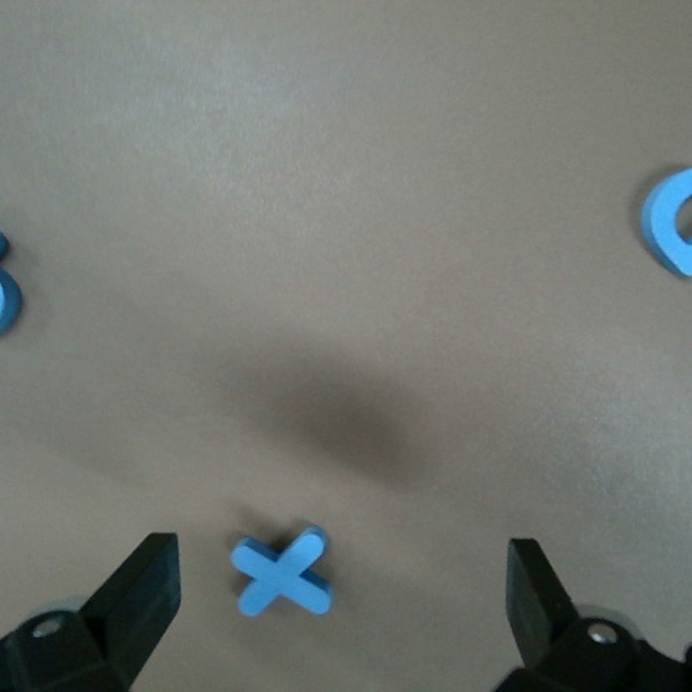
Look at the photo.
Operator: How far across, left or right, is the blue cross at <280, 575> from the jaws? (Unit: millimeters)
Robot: 24 mm left
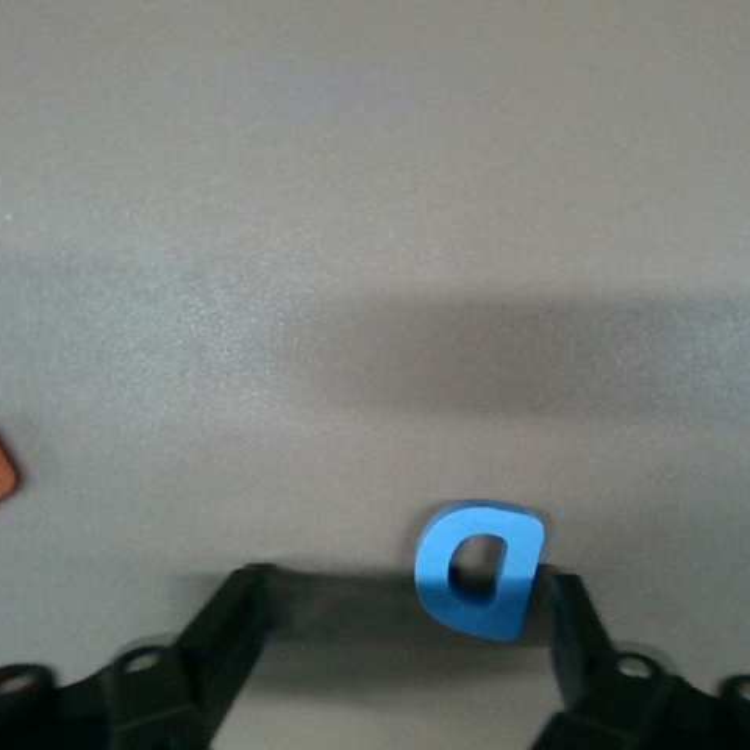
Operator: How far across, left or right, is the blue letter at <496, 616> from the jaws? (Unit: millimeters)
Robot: 23 mm right
